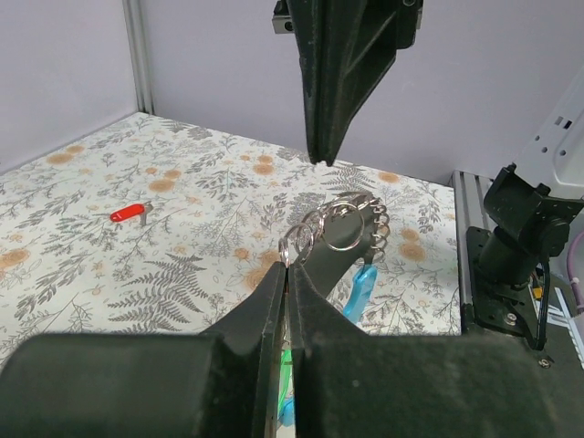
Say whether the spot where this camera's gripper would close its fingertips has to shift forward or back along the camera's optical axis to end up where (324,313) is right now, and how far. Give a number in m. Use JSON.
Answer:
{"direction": "back", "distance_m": 0.058}

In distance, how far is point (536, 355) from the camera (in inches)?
14.85

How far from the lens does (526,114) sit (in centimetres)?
64.1

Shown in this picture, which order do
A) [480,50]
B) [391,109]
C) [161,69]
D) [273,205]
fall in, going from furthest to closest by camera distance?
[161,69], [391,109], [480,50], [273,205]

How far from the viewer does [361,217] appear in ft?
0.552

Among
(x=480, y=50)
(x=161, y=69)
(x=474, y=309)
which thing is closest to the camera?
(x=474, y=309)

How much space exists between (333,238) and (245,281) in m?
0.283

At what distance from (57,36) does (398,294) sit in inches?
28.05

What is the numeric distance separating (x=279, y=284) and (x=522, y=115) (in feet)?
2.330

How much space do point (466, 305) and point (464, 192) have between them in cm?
29.7

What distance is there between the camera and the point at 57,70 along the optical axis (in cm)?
63.7

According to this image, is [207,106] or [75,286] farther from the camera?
[207,106]

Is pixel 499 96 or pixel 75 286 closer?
pixel 75 286

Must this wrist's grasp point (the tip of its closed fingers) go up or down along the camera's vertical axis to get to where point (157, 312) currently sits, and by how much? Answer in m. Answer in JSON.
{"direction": "down", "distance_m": 0.077}

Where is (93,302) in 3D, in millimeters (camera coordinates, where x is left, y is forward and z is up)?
(218, 382, -86)

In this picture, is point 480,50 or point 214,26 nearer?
point 480,50

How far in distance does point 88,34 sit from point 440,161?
0.743 meters

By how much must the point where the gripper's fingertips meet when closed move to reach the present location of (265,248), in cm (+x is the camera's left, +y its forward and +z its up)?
(3.5, 33.2, -1.5)

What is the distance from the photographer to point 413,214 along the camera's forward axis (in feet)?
1.926

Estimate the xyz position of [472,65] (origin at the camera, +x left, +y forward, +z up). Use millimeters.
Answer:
(-317, 625, 282)

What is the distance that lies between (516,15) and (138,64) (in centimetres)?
75.5

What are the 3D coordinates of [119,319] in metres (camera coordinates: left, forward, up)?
(0.183, 0.368, -0.101)

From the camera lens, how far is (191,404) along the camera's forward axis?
3.1 cm

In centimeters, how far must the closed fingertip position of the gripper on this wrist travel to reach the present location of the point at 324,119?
6.4

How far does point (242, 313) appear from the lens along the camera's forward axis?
9.1 centimetres

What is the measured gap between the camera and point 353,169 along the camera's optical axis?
2.279 ft

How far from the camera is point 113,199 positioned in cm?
53.6
